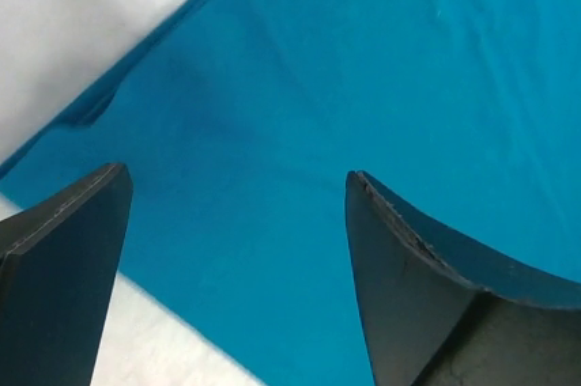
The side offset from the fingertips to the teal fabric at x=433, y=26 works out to 9.2 centimetres right.
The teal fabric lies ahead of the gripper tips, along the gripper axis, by 12.3 centimetres.
